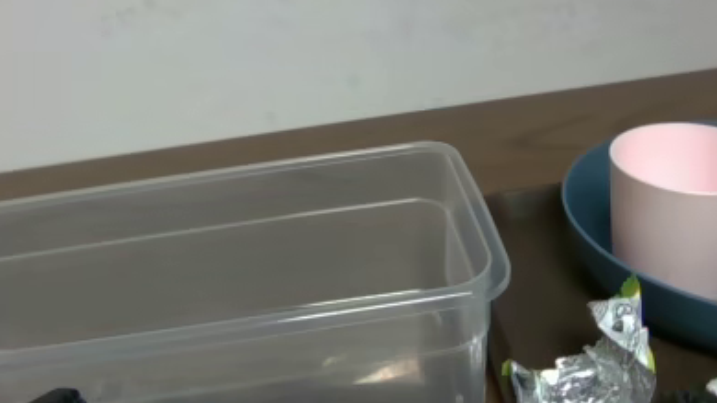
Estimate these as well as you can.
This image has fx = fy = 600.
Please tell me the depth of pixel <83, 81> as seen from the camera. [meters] 0.569 meters
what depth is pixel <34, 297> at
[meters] 0.354 meters
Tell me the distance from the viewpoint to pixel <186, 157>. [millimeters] 589 millimeters
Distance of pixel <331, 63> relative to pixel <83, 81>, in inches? 9.3 inches
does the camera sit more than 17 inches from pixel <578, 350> no
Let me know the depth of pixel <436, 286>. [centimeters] 35.1 centimeters
